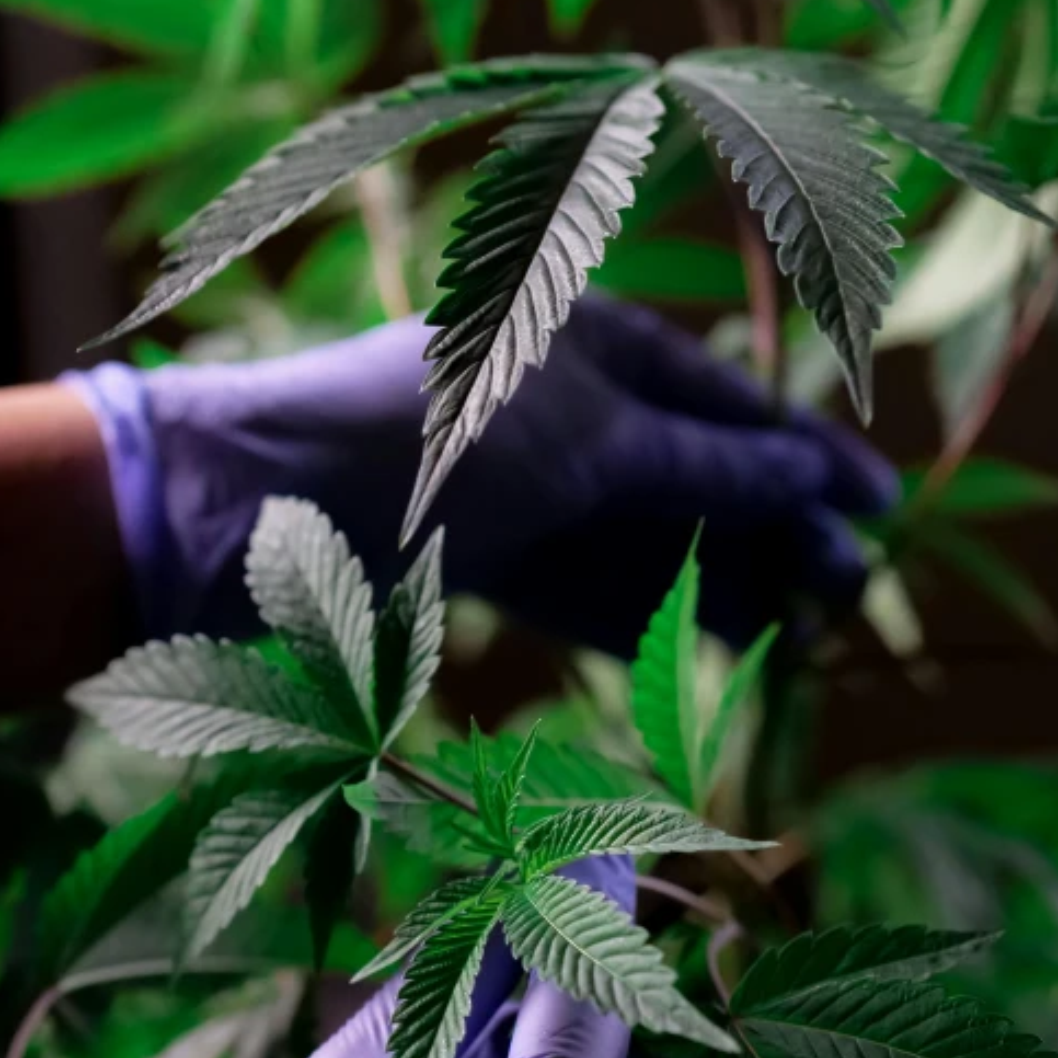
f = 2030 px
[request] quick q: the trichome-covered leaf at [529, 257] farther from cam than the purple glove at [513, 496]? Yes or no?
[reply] No.
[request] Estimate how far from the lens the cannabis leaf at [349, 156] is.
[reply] That's 378 millimetres.
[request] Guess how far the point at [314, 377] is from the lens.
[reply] I'd say 517 millimetres.
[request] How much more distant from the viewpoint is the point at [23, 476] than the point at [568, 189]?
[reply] 134 millimetres behind.
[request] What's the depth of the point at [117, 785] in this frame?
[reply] The camera is 636 millimetres from the point at [117, 785].
